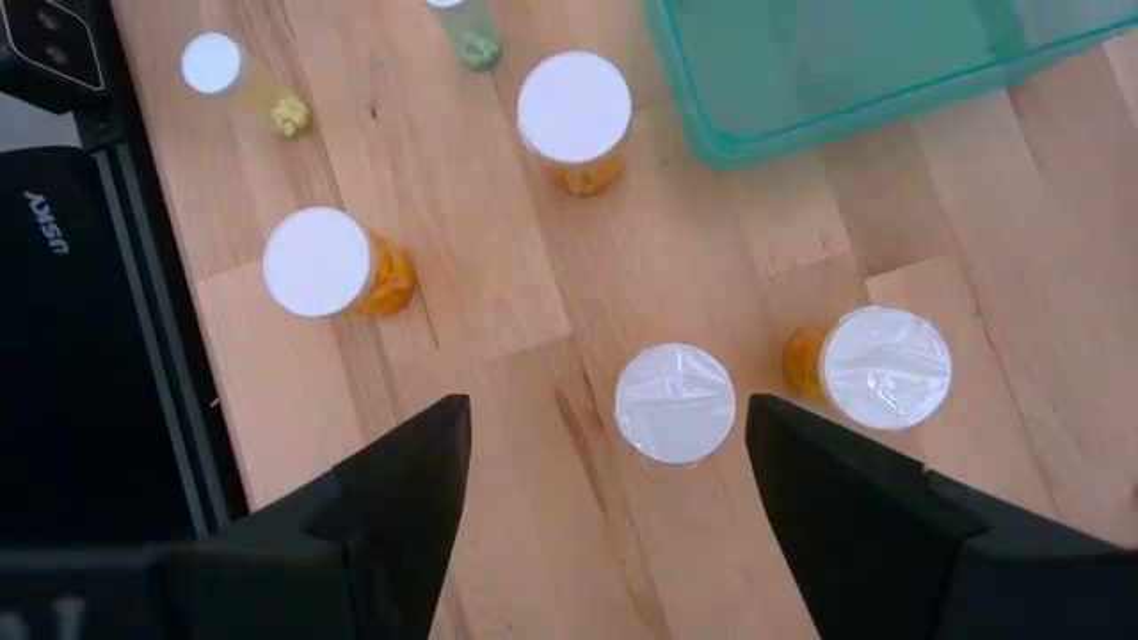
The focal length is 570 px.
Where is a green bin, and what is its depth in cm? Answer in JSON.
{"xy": [836, 63], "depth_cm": 27.8}
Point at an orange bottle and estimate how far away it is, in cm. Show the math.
Pixel: (872, 367)
Opposite edges: (845, 414), (894, 308)
Apparent span = sqrt((894 - 845)^2 + (414 - 308)^2) = 117 px
True span ≈ 4.3 cm
Depth = focal length * true span / apparent span = 570 * 4.3 / 117 = 20.9 cm
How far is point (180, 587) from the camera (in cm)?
3.5
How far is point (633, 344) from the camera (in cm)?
27.9
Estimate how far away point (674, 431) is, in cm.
20.9
